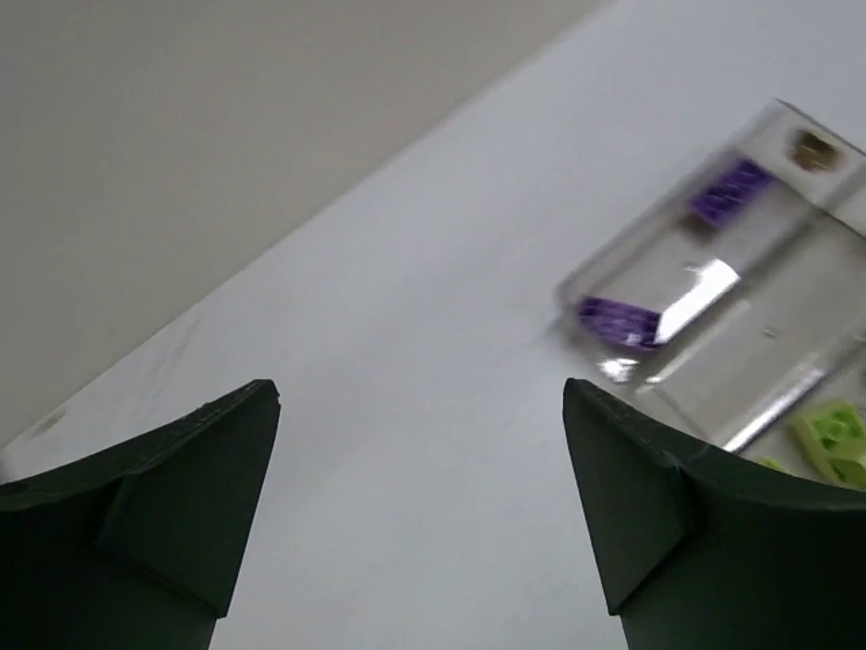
Suppose the lime-green studded brick near [831, 434] gets nudged to the left in the picture; would it end up more centred? Answer: Yes
For someone standing in front of the camera and facing it, is the curved purple brick near [744, 182] to their left or right? Answer: Left
Trimming the image from the bottom edge upward, which of the lime-green studded brick near [831, 434] or the curved purple brick near [744, 182] stays visible longer? Answer: The curved purple brick
Which way should the gripper drift, left or right, to bump into the lime-green studded brick near [831, 434]? Answer: Right
To slide the curved purple brick near [744, 182] toward the centre of the photo, which side of it should you push on, right or left? Answer: Right
